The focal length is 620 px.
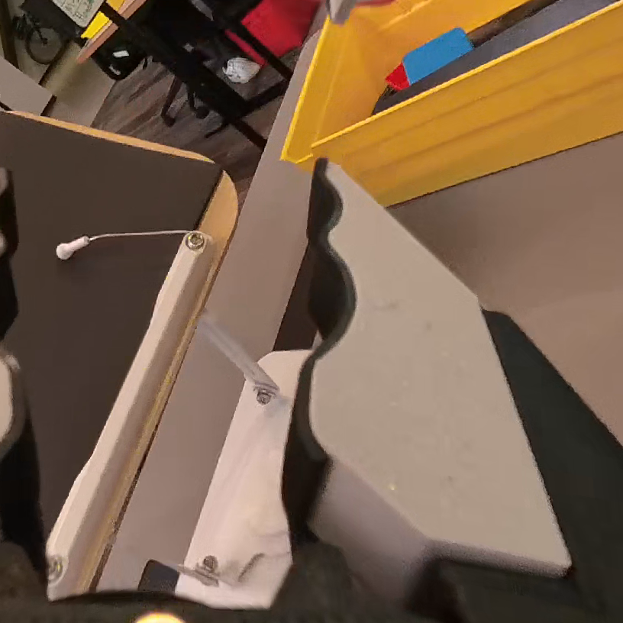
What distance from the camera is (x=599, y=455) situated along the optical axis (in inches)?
3.24

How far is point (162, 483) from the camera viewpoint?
1.894 feet

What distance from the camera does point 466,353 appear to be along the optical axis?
92mm

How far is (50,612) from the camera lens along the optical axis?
0.052 metres

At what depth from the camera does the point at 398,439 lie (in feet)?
0.257
